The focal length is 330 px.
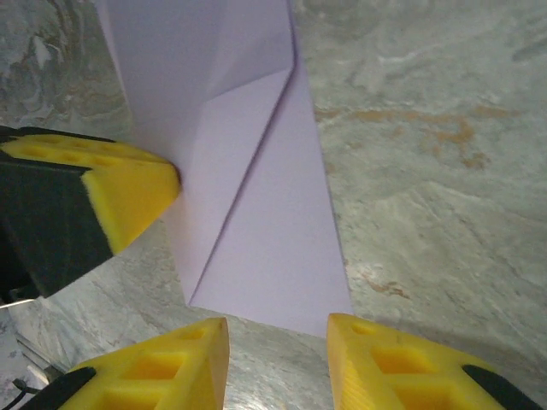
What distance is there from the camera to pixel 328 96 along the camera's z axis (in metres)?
0.095

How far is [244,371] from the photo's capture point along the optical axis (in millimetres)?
164

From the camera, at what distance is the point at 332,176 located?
0.102 metres

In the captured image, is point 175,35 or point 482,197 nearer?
point 482,197

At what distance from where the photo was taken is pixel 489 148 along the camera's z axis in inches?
2.93

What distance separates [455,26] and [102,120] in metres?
0.173

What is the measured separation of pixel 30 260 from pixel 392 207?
0.129m

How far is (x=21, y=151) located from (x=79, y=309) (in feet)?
0.808

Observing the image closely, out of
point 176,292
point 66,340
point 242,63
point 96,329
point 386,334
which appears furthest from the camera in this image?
point 66,340

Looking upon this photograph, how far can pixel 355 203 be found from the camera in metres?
0.100

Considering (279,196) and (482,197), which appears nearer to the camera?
(482,197)

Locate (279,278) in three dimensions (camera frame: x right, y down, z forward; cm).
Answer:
(0.2, 2.8, 12.9)

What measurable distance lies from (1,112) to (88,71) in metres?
0.182

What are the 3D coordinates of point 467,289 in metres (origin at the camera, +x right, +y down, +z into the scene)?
(0.050, 0.022, 0.086)

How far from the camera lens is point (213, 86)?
122 millimetres

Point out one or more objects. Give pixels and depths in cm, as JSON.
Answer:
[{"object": "paper", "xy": [265, 222], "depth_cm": 12.6}]

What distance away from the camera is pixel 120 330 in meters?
0.261

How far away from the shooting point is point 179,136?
143mm
